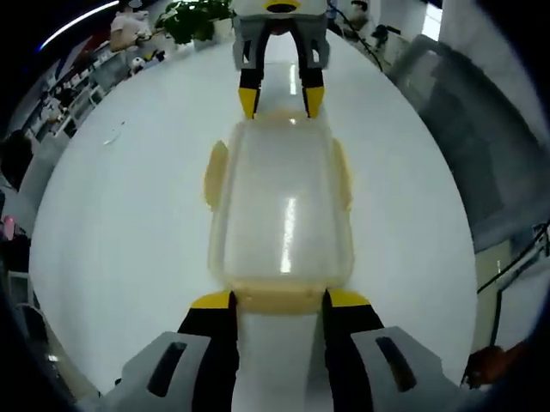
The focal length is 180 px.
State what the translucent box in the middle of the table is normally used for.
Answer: It is normally used for storing or carrying things, such as food or small items.
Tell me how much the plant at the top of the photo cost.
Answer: The photo can't show what the plant cost.
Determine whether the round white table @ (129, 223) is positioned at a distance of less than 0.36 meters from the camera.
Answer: Yes
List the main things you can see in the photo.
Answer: A white table, a translucent box with pale yellow handles, gripper fingers with yellow tips, a green leafy plant and a cluttered background are in view.
